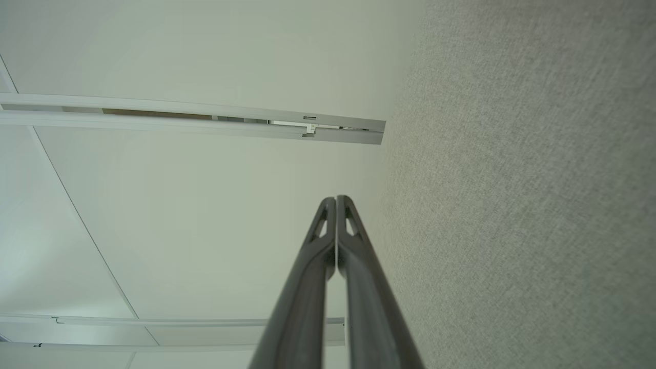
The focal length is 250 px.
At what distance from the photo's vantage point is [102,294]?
40.47 inches

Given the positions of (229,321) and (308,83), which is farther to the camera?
(229,321)

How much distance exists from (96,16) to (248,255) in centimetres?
82.1

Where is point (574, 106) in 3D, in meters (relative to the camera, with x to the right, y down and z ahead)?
(0.128, -0.040, 0.125)

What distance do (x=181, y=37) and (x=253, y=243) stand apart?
0.68 meters

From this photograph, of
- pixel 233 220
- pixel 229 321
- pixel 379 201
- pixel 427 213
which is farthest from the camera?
pixel 229 321

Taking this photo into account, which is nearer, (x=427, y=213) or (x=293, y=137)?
(x=427, y=213)

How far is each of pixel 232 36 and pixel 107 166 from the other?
1.776 ft

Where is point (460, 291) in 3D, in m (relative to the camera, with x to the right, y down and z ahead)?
(0.107, 0.087, 0.201)

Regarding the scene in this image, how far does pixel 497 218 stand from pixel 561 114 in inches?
2.85

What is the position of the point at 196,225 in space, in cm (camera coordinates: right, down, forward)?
(-45.4, 14.7, 87.5)

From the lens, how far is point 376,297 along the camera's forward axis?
63 mm

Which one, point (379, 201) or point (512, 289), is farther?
point (379, 201)

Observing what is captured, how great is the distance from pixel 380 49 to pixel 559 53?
1.860 ft

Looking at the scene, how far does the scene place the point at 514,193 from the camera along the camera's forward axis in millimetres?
158

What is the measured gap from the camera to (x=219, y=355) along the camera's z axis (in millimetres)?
1239

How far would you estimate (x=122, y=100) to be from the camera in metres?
0.64

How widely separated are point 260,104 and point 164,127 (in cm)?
26.7

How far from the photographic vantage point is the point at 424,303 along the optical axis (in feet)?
0.82

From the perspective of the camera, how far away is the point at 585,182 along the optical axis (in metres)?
0.12

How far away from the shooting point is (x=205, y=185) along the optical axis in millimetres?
793

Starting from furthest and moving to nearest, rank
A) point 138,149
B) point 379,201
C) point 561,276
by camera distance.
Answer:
point 138,149, point 379,201, point 561,276

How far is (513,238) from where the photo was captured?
0.518 feet
